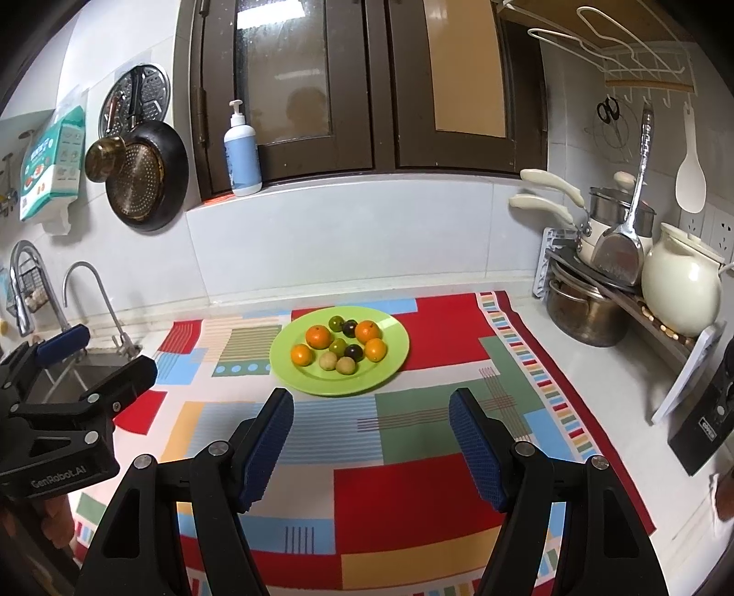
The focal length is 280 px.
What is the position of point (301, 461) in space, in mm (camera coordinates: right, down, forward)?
(-78, 163, 281)

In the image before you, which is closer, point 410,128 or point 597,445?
point 597,445

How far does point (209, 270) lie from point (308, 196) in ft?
0.809

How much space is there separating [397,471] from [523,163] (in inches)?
24.32

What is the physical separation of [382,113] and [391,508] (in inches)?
23.44

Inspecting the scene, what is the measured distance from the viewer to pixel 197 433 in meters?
0.305

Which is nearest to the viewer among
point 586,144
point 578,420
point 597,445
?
point 597,445

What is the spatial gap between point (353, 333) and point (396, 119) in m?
0.405

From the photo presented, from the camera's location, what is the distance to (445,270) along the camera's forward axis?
1.765 ft

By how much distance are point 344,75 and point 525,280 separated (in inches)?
21.81

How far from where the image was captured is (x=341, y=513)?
227mm

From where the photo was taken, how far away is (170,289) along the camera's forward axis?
0.501 meters

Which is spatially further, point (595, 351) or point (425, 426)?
point (595, 351)

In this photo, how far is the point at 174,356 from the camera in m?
0.442

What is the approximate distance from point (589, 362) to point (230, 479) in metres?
0.514

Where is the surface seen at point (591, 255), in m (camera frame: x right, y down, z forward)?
(0.376, -0.103, 0.369)

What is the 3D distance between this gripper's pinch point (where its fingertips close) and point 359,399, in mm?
242

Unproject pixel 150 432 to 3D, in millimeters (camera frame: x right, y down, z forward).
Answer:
(-323, 170, 294)

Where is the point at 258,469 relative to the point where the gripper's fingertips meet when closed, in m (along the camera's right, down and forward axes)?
(-0.036, 0.012, -0.055)

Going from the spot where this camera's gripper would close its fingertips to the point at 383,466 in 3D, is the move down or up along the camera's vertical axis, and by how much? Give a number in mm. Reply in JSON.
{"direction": "down", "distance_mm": 125}

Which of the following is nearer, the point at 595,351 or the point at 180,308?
the point at 595,351

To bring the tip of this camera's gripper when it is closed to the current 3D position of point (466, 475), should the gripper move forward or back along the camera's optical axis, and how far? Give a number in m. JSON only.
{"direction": "forward", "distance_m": 0.124}

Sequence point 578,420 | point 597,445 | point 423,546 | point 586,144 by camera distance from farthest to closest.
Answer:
point 586,144 → point 578,420 → point 597,445 → point 423,546

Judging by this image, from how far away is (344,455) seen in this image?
0.288 m

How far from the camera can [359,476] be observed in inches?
10.41

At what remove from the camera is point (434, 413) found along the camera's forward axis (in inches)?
13.03

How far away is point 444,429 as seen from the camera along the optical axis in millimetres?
309
